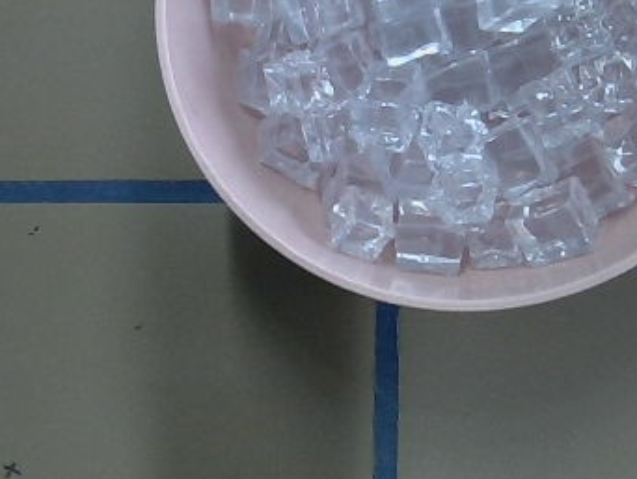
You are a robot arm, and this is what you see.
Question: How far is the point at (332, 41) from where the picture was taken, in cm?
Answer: 32.0 centimetres

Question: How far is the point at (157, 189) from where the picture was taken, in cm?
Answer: 38.7 centimetres

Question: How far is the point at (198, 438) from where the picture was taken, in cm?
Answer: 37.6 centimetres

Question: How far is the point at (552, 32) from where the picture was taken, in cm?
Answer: 30.4 centimetres

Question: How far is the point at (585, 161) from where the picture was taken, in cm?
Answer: 30.7 centimetres

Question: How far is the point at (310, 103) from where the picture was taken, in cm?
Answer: 32.0 centimetres

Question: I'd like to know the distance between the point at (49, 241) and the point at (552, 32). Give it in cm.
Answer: 23.4 centimetres

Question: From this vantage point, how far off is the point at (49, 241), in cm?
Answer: 39.2 centimetres

